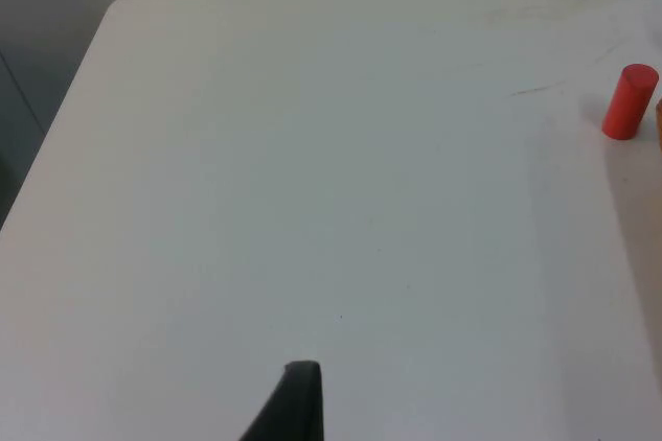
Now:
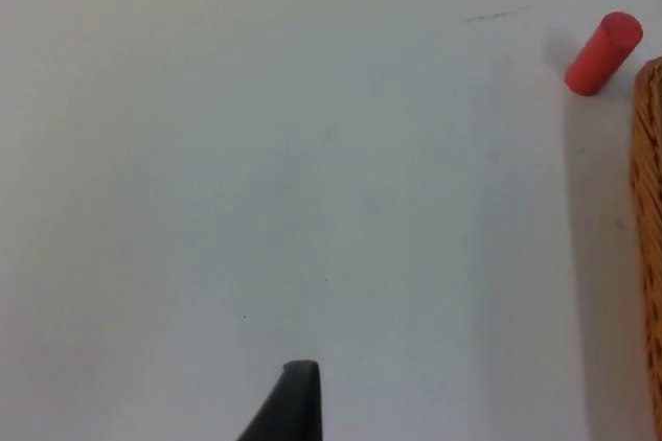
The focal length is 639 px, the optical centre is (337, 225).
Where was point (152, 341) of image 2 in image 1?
[265, 334]
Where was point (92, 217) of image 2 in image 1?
[215, 248]
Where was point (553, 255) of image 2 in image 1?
[610, 258]
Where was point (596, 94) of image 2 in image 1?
[631, 138]
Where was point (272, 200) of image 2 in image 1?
[358, 229]
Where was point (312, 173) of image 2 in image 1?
[390, 209]
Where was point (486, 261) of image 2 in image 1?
[549, 265]
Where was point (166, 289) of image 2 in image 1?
[275, 296]
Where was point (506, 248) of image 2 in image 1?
[566, 254]
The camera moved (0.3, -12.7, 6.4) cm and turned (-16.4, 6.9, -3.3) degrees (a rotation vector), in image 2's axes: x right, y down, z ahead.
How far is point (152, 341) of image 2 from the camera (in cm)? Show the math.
Same point in image 1: (265, 334)
Lens distortion: small
With the camera's turn undone = (265, 334) rotated by (16.4, -6.9, 3.3) degrees = (185, 143)
Disparity in y = 143 − 341 = -198 px
Pixels from centre = 143 − 225 = -82 px
Depth = (focal length × move down − pixels from centre × move ahead) ÷ disparity = (639 × (-12.7) − (-82) × 6.4) ÷ (-198) = (-8115.3 − (-524.8)) ÷ (-198) = -7590.5 ÷ (-198) = 38.3 cm
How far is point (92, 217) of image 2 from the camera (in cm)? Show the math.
Same point in image 1: (215, 248)
Lens distortion: small
With the camera's turn undone = (215, 248) rotated by (16.4, -6.9, 3.3) degrees = (131, 49)
Disparity in y = 49 − 217 = -168 px
Pixels from centre = 49 − 225 = -176 px
Depth = (focal length × move down − pixels from centre × move ahead) ÷ disparity = (639 × (-12.7) − (-176) × 6.4) ÷ (-168) = (-8115.3 − (-1126.4)) ÷ (-168) = -6988.9 ÷ (-168) = 41.6 cm
